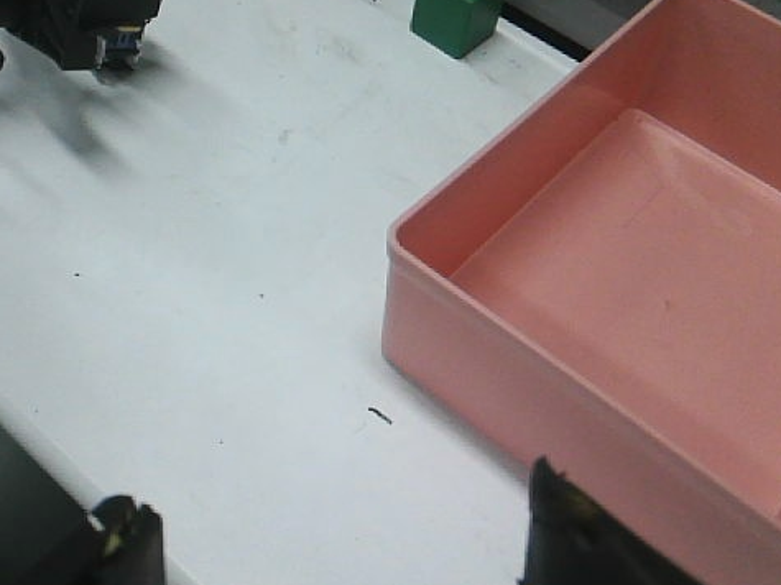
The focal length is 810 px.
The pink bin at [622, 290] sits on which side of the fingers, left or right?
right
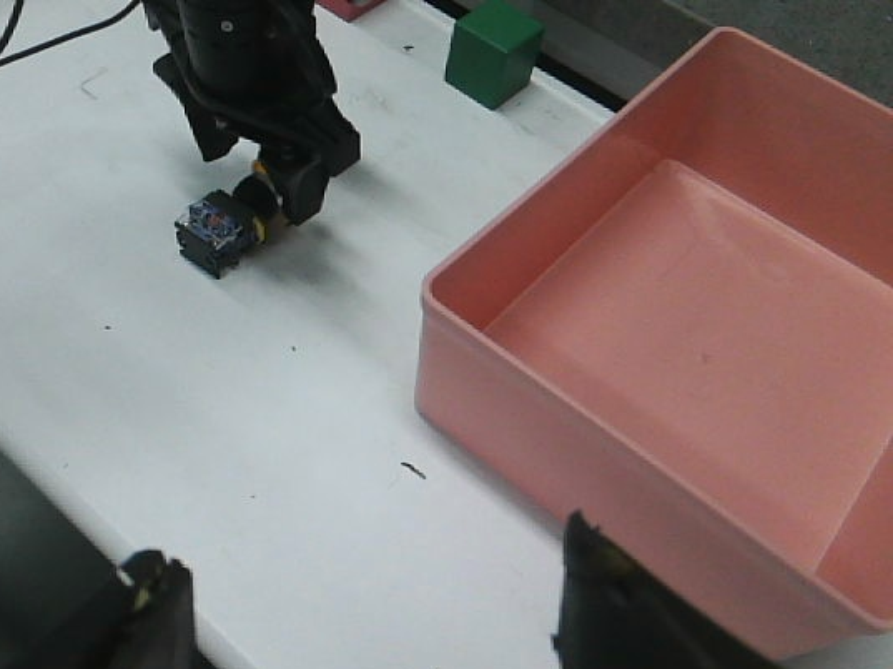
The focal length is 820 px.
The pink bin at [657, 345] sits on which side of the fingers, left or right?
right
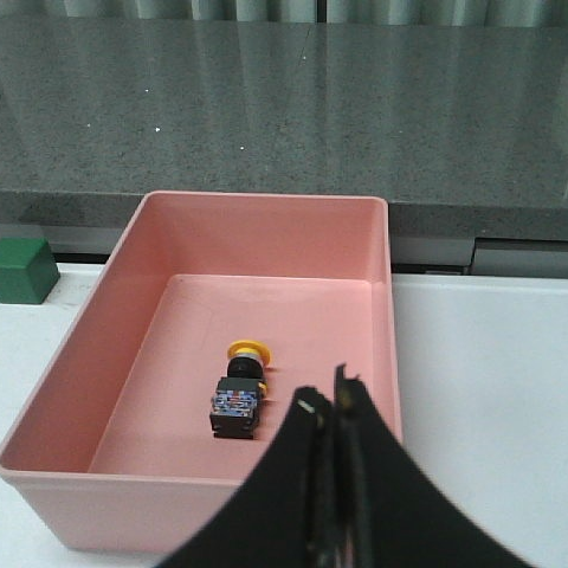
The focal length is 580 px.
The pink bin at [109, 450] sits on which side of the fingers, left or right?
left
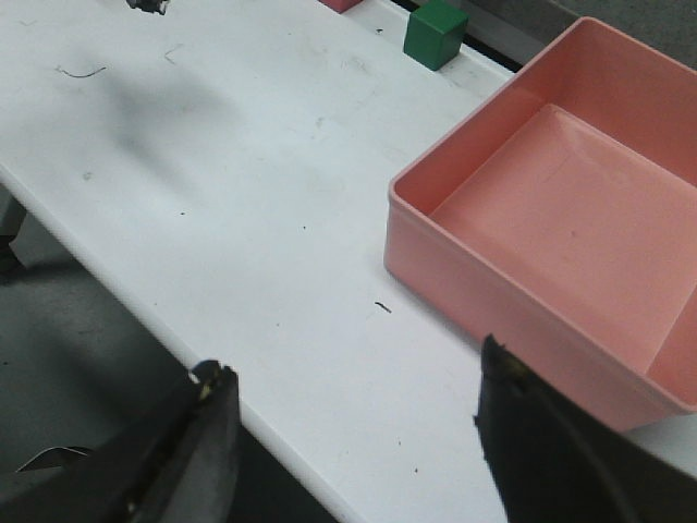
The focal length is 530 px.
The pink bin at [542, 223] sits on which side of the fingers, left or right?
right
